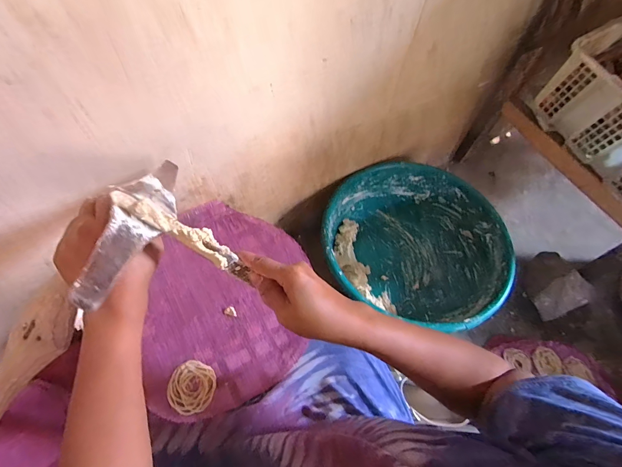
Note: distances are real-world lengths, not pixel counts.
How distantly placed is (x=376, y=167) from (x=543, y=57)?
18.27 inches

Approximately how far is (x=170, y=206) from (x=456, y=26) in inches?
24.80

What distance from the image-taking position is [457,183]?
870 millimetres

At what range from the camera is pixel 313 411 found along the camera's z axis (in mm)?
609

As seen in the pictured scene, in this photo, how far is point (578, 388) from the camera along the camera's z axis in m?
0.322

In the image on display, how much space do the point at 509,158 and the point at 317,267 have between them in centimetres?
73.6

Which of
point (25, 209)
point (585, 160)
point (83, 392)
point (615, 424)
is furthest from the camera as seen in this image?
point (585, 160)

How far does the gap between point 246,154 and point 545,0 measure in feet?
2.384

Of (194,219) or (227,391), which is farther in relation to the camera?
(194,219)

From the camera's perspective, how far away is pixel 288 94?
0.572m

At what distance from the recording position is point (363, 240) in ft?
3.147

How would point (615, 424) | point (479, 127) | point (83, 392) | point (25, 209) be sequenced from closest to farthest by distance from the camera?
point (615, 424) → point (83, 392) → point (25, 209) → point (479, 127)

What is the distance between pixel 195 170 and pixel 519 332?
2.804ft

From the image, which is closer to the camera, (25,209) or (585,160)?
(25,209)

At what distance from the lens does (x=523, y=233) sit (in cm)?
104.3

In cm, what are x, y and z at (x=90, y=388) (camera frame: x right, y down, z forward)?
(-21.3, 15.0, 32.8)

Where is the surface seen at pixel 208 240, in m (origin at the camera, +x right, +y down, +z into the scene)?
(-0.108, 0.008, 0.360)

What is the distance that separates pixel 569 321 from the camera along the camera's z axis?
882mm

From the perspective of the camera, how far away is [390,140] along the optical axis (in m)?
0.849

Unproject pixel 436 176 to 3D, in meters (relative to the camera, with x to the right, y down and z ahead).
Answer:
(0.332, -0.151, 0.895)

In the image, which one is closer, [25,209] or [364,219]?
[25,209]

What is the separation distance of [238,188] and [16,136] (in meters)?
0.354

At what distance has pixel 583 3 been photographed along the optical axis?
28.01 inches
